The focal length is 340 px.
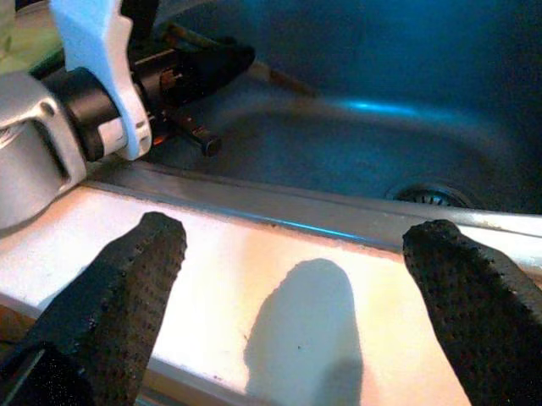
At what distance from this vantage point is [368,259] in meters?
0.131

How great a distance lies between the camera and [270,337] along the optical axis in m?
0.117

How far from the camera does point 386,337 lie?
0.111m

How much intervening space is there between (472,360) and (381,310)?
44 millimetres

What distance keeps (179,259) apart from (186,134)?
124 mm

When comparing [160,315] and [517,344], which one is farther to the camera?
[160,315]

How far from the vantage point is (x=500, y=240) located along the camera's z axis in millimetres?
128

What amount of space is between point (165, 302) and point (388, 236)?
0.089 meters

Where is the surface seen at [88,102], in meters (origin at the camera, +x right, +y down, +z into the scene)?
(-0.091, -0.048, 0.169)

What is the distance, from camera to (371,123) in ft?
1.530

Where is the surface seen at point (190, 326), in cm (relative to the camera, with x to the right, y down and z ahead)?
(-2.9, 4.7, 12.4)

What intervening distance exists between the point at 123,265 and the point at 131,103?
0.423 ft

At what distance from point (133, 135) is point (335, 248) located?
0.403 feet

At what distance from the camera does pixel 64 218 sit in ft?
0.567

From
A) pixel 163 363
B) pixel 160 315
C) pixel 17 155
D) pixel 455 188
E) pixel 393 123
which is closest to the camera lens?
pixel 160 315

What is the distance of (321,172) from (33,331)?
38.6 cm

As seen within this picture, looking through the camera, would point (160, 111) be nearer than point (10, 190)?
No

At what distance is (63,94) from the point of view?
165 mm

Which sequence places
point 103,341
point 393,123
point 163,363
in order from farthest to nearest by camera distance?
point 393,123 > point 163,363 > point 103,341

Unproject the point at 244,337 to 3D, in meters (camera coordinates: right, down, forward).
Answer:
(-0.009, 0.049, 0.119)

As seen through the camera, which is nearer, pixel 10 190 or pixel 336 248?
pixel 336 248

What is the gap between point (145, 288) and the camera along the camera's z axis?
0.077m

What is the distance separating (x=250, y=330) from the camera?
120 millimetres
